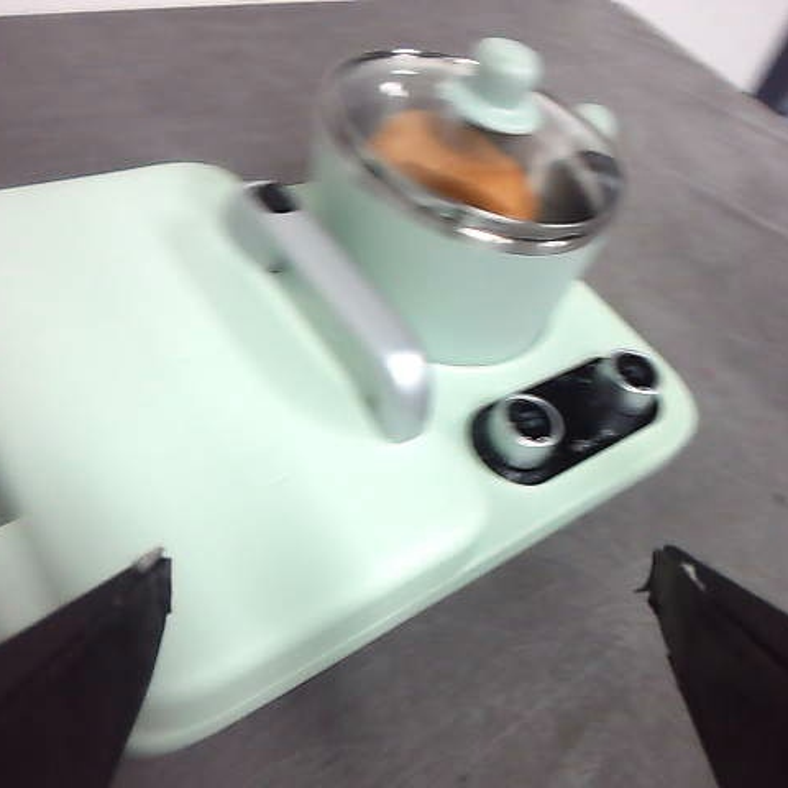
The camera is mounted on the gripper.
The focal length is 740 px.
Where does the potato at pixel (453, 161) lie vertically with respect to the gripper's line of approach, according to the wrist camera? Answer: Up 4.9 cm
From the tips of the fingers, how far forward along the approach axis is the potato at pixel (453, 161)? Answer: 29.3 cm
Which side would I find the potato at pixel (453, 161) on relative to my fingers, left or right? Answer: Right
